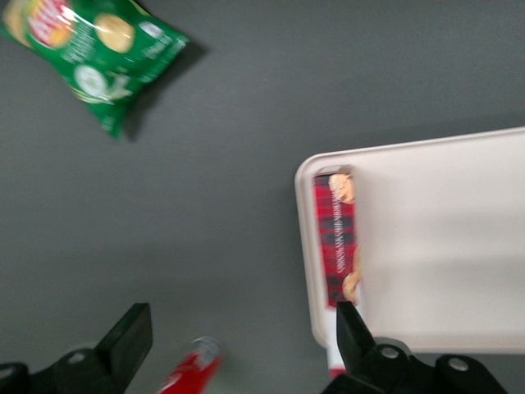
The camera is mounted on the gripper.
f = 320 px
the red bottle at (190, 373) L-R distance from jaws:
Left 8.5 cm.
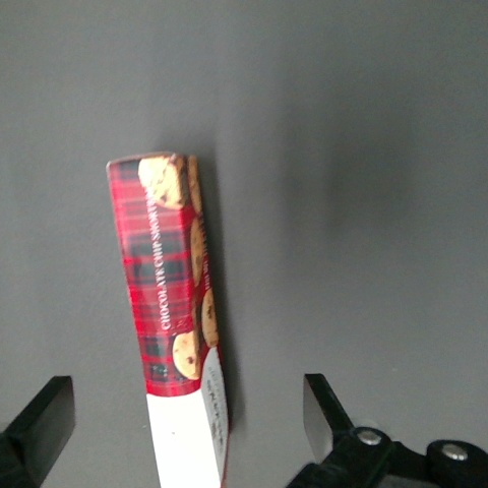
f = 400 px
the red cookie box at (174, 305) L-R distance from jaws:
Left 1.1 cm.
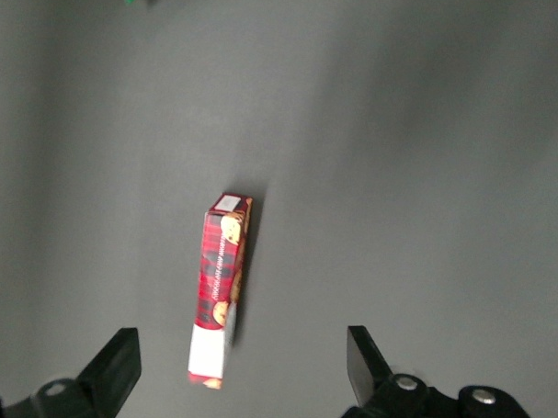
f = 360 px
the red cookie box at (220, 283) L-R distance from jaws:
Left 4.0 cm.
